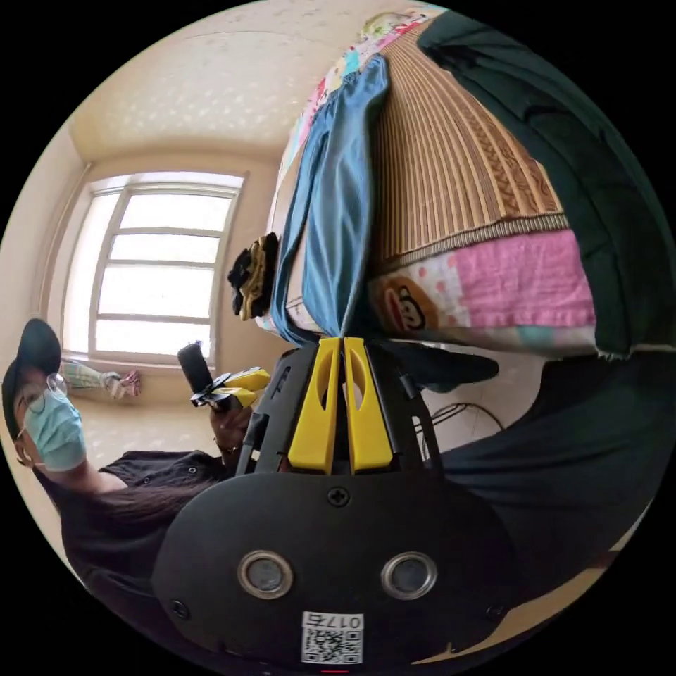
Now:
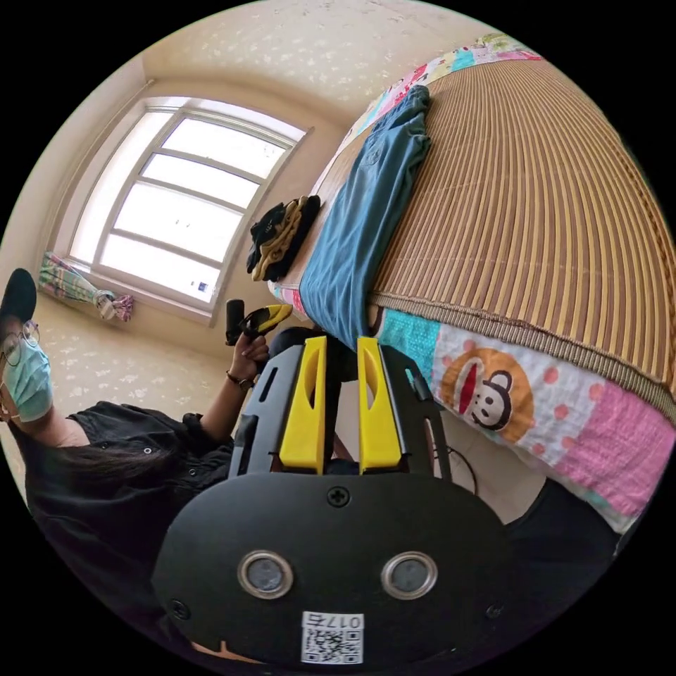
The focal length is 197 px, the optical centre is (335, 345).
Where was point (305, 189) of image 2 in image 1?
[261, 230]
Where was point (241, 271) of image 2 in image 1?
[229, 317]
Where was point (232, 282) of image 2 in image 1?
[224, 331]
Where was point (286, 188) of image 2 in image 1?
[244, 234]
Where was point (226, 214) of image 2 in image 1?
[198, 273]
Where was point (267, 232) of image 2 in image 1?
[241, 275]
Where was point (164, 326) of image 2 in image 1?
[174, 391]
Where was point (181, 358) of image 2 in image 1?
[199, 414]
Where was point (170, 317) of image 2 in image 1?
[177, 381]
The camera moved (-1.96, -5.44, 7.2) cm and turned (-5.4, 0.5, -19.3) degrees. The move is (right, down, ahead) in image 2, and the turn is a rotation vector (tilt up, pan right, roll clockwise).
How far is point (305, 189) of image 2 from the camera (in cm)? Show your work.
Same point in image 1: (261, 230)
Lens distortion: too large to triangulate
Depth ≈ 125.7 cm
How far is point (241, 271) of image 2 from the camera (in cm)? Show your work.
Same point in image 1: (229, 317)
Lens distortion: too large to triangulate
Depth ≈ 132.8 cm
